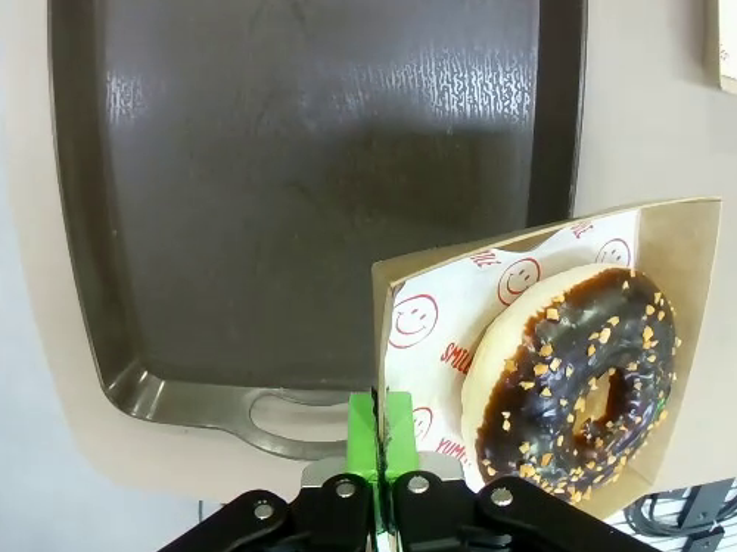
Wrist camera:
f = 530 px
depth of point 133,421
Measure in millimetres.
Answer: approximately 367 mm
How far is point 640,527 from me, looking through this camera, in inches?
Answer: approximately 23.5 in
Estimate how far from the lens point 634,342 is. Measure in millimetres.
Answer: approximately 153 mm
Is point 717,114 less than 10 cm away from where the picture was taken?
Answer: no
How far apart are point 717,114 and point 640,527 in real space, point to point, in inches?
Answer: approximately 22.5 in
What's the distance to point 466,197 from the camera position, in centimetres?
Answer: approximately 29.0 cm
